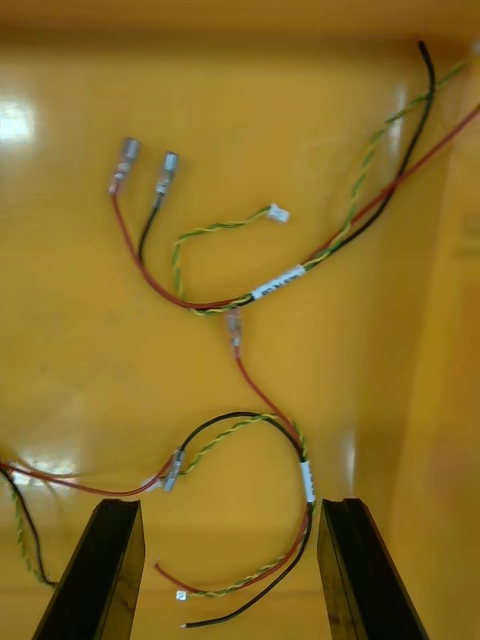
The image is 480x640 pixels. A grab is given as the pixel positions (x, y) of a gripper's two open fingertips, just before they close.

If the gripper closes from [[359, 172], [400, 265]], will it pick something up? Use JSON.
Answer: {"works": false, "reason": "misses"}

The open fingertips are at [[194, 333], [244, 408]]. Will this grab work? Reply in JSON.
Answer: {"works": false, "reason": "misses"}

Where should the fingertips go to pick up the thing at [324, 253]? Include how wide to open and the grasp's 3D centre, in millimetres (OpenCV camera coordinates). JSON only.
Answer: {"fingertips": [[264, 248], [299, 305]], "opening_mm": 28, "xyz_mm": [21, -18, 165]}

